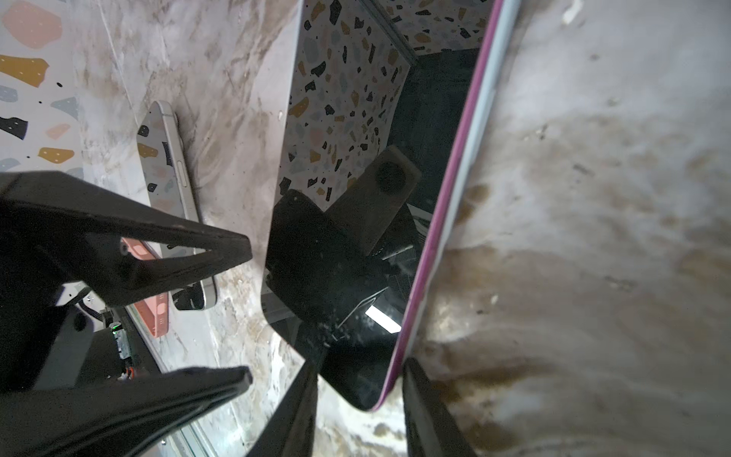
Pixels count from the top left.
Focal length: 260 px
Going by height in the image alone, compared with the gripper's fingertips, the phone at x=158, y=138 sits higher.
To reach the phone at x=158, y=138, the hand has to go left.
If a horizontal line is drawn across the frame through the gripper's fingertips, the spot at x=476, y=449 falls below it.
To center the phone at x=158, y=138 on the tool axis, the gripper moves 146 millimeters left and 57 millimeters up.
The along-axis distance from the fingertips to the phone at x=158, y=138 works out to 136 millimeters.
